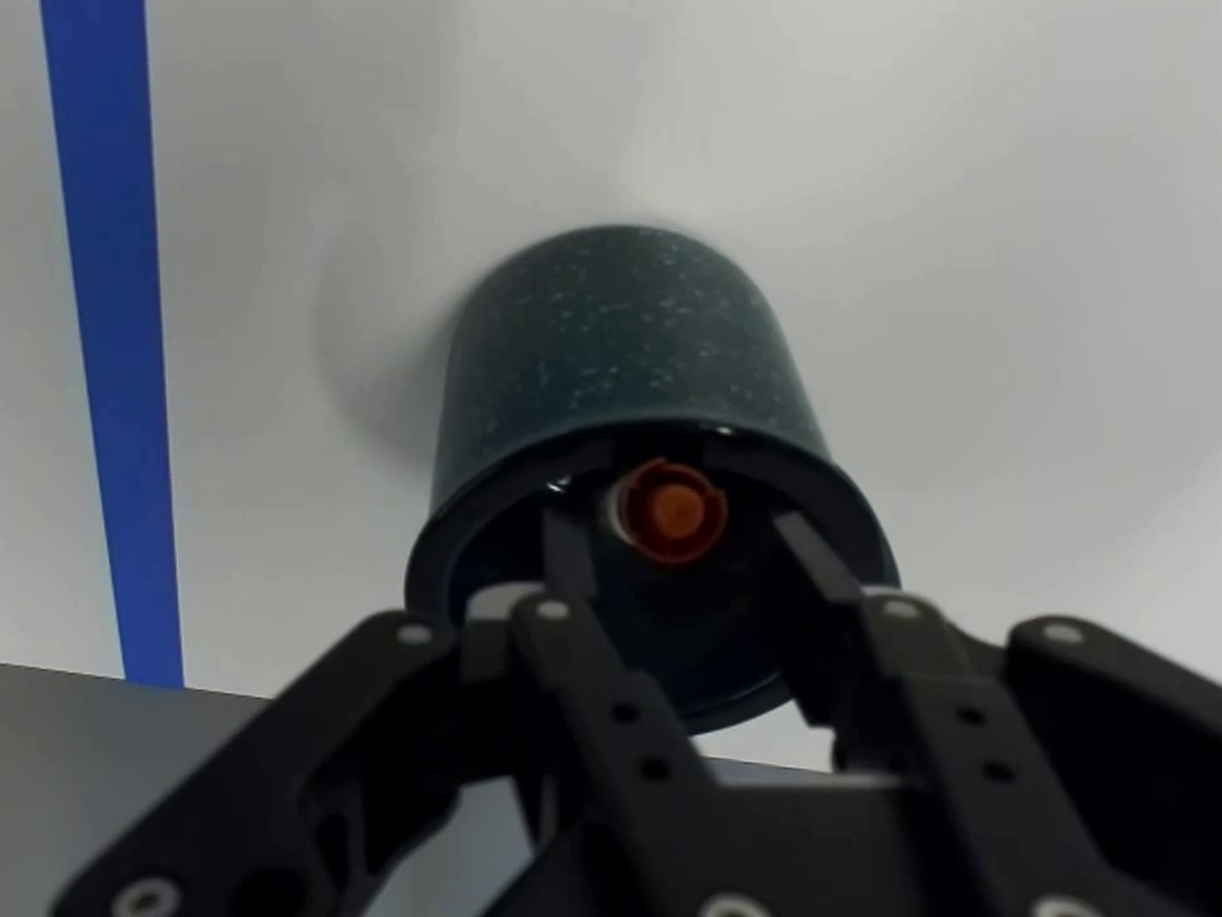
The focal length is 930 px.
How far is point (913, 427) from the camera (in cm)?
27.6
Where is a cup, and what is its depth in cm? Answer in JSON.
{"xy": [626, 339], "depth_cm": 19.5}
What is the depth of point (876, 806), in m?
0.09
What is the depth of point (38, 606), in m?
0.34
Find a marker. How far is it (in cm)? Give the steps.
Pixel: (674, 511)
Opposite edges: (627, 475), (710, 549)
Span in pixels = sqrt((710 - 627)**2 + (549 - 475)**2) = 111 px
Actual span ~ 2.0 cm
Depth = focal length * actual span / span in pixels = 930 * 2.0 / 111 = 16.8 cm
